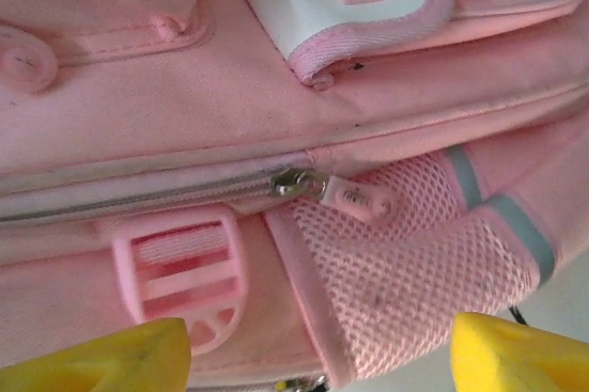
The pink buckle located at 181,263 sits 5 centimeters from the gripper's fingertips.
